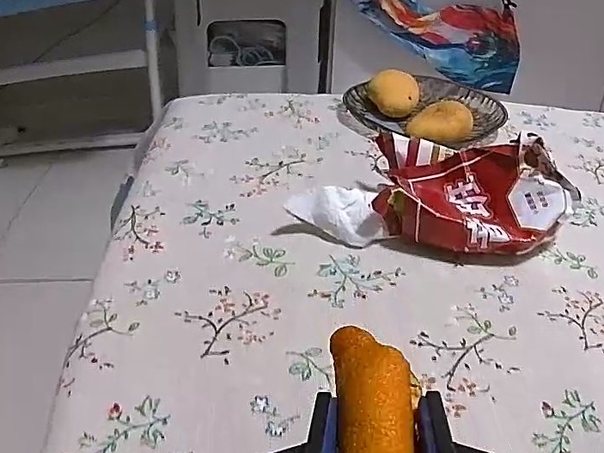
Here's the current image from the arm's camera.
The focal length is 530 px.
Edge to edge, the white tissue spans 33 millimeters.
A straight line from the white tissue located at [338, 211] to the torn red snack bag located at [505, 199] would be 104 millimeters long.
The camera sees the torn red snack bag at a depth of 324 millimeters.
